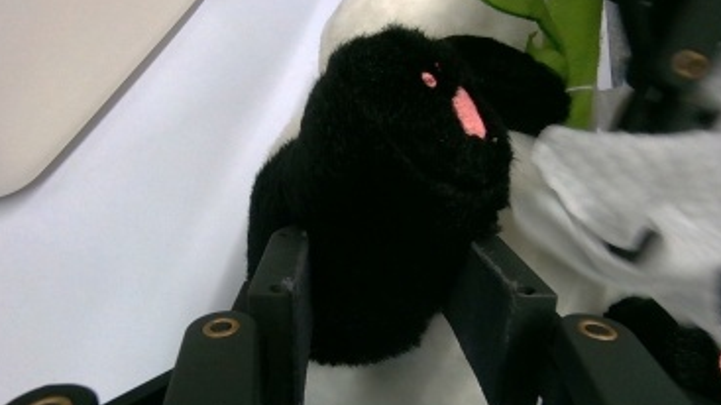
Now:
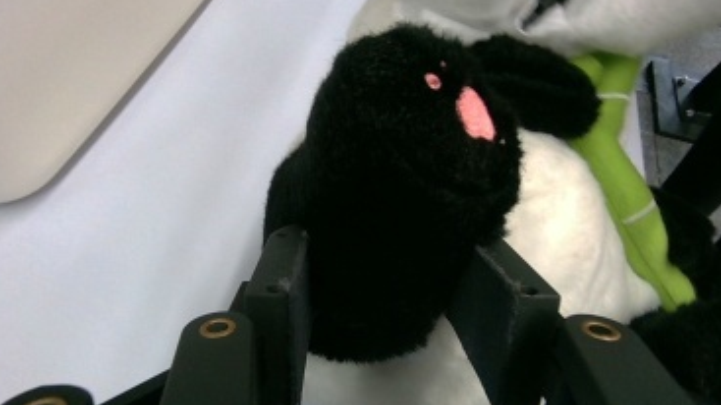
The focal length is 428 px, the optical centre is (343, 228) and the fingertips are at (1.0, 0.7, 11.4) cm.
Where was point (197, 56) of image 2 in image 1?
[185, 57]
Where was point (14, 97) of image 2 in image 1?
[3, 94]
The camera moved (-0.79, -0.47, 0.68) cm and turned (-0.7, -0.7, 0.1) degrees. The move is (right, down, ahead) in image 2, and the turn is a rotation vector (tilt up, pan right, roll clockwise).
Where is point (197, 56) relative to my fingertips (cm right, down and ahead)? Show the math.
In image 1: (185, 57)
Lens distortion: small
Without the rotation = (185, 57) rotated by (0.7, 0.7, -0.1) degrees = (190, 52)
Shift in x = 190 - 197 = -7 px, too small to triangulate
Depth ~ 28.5 cm
Right of the camera = (x - centre x) * depth / focal length = (197 - 343) * 28.5 / 428 = -9.7 cm
Down from the camera = (y - centre y) * depth / focal length = (56 - 228) * 28.5 / 428 = -11.5 cm
From the fingertips = (right, down, depth) - fingertips = (-9.7, -11.5, 28.5) - (1.0, 0.7, 11.4) = (-10.7, -12.2, 17.1) cm
Between the fingers? no
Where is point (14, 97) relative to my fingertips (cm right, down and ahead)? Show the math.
In image 1: (3, 94)
Lens distortion: small
Without the rotation = (3, 94) rotated by (0.7, 0.7, -0.1) degrees = (10, 90)
Shift in y = 90 - 97 = -7 px, too small to triangulate
Depth ~ 19.1 cm
Right of the camera ~ -14.9 cm
Down from the camera ~ -5.9 cm
From the fingertips = (right, down, depth) - fingertips = (-14.9, -5.9, 19.1) - (1.0, 0.7, 11.4) = (-15.9, -6.6, 7.7) cm
Between the fingers? no
